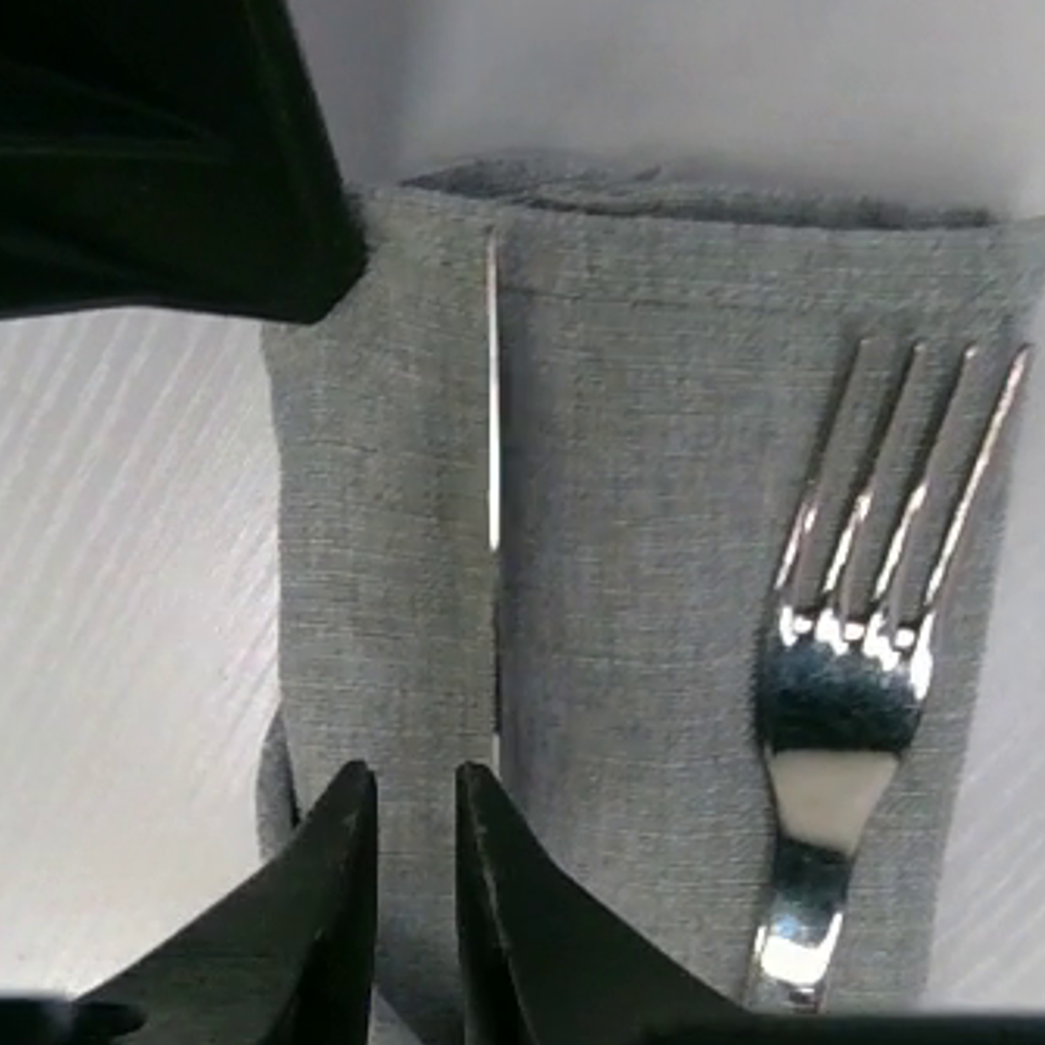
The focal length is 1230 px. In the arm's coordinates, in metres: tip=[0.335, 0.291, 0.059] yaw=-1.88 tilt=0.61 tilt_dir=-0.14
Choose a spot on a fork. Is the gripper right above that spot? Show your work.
Fork: at (846, 653)
Spot straight below the gripper: (432, 721)
Offset right in the picture ≈ 0.057 m
Offset up in the picture ≈ 0.010 m
Picture right, in the arm's axes = (cos(yaw), sin(yaw)) = (cos(-1.88), sin(-1.88)) = (-0.304, -0.953)
Picture up, in the arm's axes = (-sin(yaw), cos(yaw)) = (0.953, -0.304)
Move = offset right × picture right + offset up × picture up = 0.057 × (-0.304, -0.953) + 0.010 × (0.953, -0.304) = (-0.008, -0.057) m
Target = tip + move = (0.335, 0.291) + (-0.008, -0.057) = (0.327, 0.234) m
Distance to move = √((-0.008)² + (-0.057)²) = 0.058 m
Lined up (within 0.02 m)? 0.058 ≥ 0.02, so no
